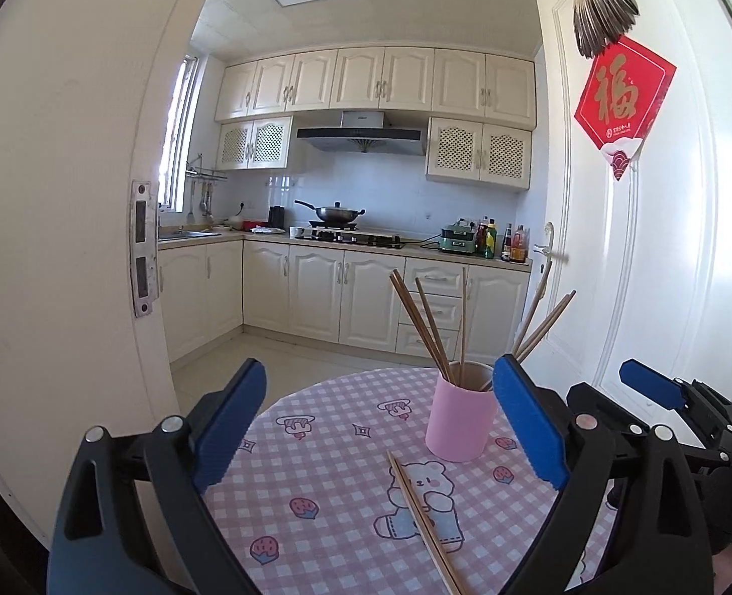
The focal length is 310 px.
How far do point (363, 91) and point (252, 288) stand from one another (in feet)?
5.44

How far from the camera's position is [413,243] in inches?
92.50

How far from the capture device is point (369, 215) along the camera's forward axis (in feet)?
7.97

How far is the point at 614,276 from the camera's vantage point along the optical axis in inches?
20.92

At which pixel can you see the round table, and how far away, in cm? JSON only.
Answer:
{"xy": [327, 467], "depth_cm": 31.8}

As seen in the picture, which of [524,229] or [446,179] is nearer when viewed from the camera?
[524,229]

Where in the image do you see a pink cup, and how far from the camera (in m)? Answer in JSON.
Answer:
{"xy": [460, 424], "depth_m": 0.321}

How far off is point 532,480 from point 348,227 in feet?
7.26

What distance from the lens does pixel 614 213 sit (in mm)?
523

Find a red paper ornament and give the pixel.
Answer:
[624,100]

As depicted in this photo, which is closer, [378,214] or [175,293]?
[175,293]

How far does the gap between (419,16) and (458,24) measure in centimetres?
25.9

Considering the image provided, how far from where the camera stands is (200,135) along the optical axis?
2.06 m

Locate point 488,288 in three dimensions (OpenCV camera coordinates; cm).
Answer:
(76.8, -5.2, 184.7)

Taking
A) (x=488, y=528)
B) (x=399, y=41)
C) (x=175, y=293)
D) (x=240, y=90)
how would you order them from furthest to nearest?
(x=240, y=90) > (x=399, y=41) > (x=175, y=293) > (x=488, y=528)

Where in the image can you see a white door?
[654,266]

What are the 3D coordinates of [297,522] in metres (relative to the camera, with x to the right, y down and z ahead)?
(-0.067, 0.217, 0.234)

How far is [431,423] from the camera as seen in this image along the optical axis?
1.184 feet

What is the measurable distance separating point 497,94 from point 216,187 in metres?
2.42

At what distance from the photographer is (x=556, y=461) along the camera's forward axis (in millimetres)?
63

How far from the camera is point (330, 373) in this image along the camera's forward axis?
6.223 feet
